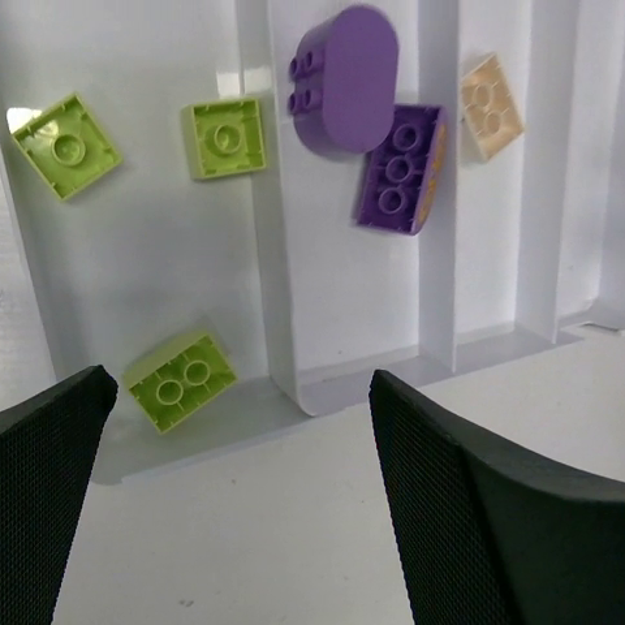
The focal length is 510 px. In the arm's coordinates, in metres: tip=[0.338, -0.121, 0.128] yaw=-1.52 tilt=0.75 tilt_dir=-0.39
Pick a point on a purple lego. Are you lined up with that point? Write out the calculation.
Purple lego: pixel (344, 65)
Going straight down, the gripper lands at: (161, 303)
Offset right in the image ≈ 0.078 m
Offset up in the image ≈ 0.111 m
Image right, in the arm's axes = (cos(yaw), sin(yaw)) = (cos(-1.52), sin(-1.52)) = (0.051, -0.999)
Image up, in the arm's axes = (-sin(yaw), cos(yaw)) = (0.999, 0.051)
Move = offset right · image right + offset up · image up = 0.078 · (0.051, -0.999) + 0.111 · (0.999, 0.051) = (0.115, -0.072) m
Target = tip + move = (0.338, -0.121) + (0.115, -0.072) = (0.453, -0.193) m
Distance to move = √(0.115² + (-0.072)²) = 0.136 m
Lined up (within 0.02 m)? 0.136 ≥ 0.02, so no
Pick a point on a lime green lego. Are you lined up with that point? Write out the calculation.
Lime green lego: pixel (64, 142)
Going straight down, the gripper lands at: (161, 303)
Offset right in the image ≈ -0.041 m
Offset up in the image ≈ 0.073 m
Image right, in the arm's axes = (cos(yaw), sin(yaw)) = (cos(-1.52), sin(-1.52)) = (0.051, -0.999)
Image up, in the arm's axes = (-sin(yaw), cos(yaw)) = (0.999, 0.051)
Move = offset right · image right + offset up · image up = -0.041 · (0.051, -0.999) + 0.073 · (0.999, 0.051) = (0.071, 0.045) m
Target = tip + move = (0.338, -0.121) + (0.071, 0.045) = (0.409, -0.076) m
Distance to move = √(0.071² + 0.045²) = 0.084 m
Lined up (within 0.02 m)? 0.084 ≥ 0.02, so no
